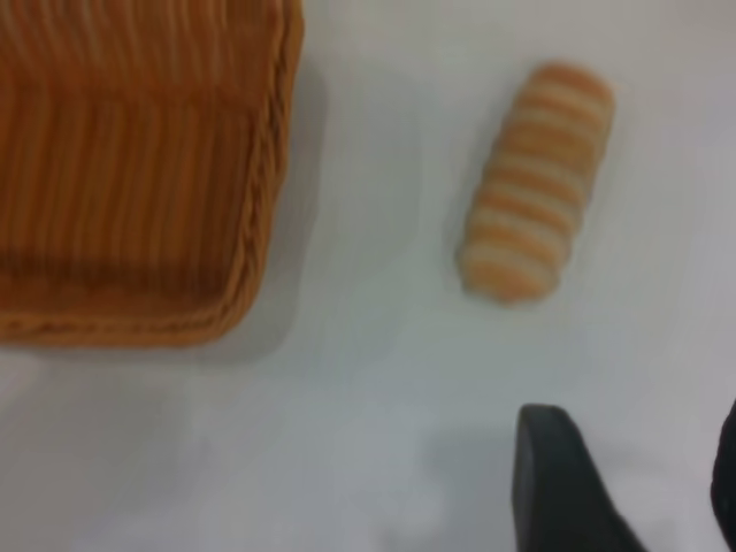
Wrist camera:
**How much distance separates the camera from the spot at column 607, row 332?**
41.9 cm

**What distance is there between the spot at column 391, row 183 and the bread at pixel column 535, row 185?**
9.2 cm

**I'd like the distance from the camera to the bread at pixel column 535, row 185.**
40.0 cm

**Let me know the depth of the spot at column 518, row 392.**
41.3 cm

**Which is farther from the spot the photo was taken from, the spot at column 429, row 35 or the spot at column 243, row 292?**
the spot at column 429, row 35

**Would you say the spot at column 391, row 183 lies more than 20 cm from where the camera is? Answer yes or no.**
yes

